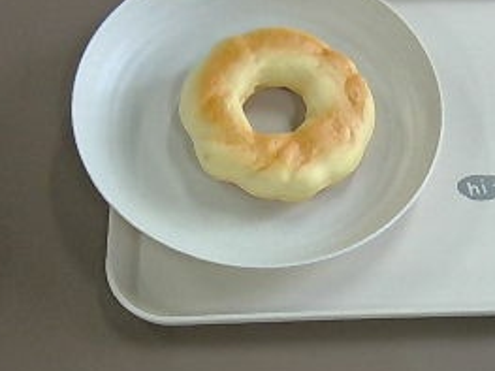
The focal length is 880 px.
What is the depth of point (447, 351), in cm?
44.5
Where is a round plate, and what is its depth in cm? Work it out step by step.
Position in the image: (132, 140)
Endpoints: (72, 112), (441, 112)
Size in pixels = 441 - 72 = 369 px
True size ~ 19.9 cm
Depth = focal length * true size / size in pixels = 880 * 19.9 / 369 = 47.5 cm
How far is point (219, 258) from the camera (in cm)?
43.6
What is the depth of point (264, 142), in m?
0.454
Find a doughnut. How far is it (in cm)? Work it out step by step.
Position in the image: (290, 166)
Endpoints: (191, 73), (364, 151)
Size in pixels = sqrt((364 - 191)**2 + (151 - 73)**2) = 190 px
True size ~ 10.2 cm
Depth = focal length * true size / size in pixels = 880 * 10.2 / 190 = 47.2 cm
